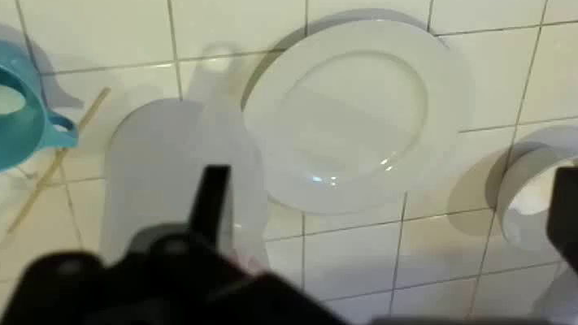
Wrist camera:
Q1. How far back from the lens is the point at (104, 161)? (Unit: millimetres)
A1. Estimated at 538 millimetres.

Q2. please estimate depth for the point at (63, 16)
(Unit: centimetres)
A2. Roughly 45.2 centimetres.

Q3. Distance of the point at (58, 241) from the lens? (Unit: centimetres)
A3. It's about 58.3 centimetres away.

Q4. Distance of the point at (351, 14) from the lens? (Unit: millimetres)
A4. The depth is 501 millimetres.

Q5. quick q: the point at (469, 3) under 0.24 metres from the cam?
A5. no

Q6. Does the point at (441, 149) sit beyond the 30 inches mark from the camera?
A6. no

